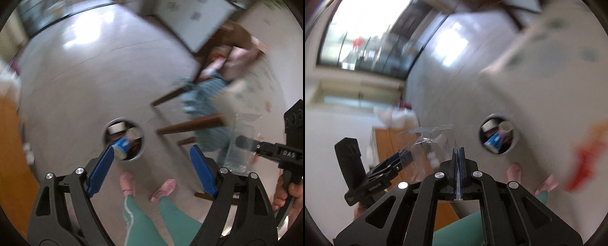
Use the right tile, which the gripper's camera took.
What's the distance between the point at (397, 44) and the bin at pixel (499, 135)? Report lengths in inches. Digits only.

94.0

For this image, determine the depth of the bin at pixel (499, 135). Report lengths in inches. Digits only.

23.2

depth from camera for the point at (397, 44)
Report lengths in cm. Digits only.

165.3

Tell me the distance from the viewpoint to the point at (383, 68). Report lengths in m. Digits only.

1.783

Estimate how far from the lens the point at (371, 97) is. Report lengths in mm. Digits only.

1810

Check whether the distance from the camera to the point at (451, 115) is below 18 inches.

nope

